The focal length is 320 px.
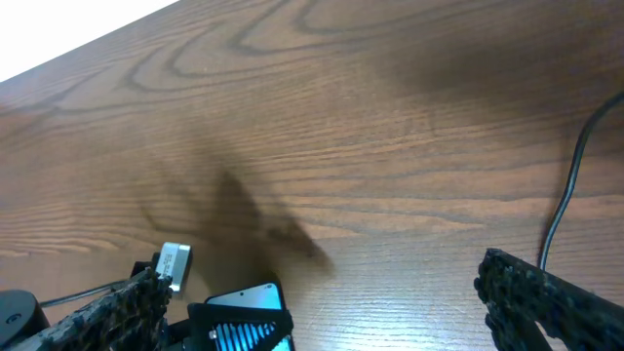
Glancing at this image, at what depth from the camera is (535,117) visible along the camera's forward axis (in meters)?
0.260

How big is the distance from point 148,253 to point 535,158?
0.440 meters

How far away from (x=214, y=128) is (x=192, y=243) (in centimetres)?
14.4

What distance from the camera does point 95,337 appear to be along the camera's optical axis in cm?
6.3

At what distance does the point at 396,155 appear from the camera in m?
0.302

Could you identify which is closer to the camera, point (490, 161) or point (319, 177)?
point (490, 161)

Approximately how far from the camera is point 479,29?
287 mm

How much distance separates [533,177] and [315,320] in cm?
23.3

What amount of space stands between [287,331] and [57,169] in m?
0.503

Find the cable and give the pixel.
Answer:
(565, 195)

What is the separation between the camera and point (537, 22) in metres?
0.269

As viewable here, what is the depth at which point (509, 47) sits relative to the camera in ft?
0.904

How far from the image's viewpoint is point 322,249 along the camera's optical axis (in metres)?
0.318

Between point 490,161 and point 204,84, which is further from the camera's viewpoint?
point 204,84

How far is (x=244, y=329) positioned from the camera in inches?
9.47

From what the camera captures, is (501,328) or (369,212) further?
(369,212)

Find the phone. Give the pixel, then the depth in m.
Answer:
(255,297), 0.317 m

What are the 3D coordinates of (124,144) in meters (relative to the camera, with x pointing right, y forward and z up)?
(-0.271, 0.461, 0.043)

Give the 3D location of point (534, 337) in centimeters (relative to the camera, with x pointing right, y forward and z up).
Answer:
(5.6, 7.7, -4.0)
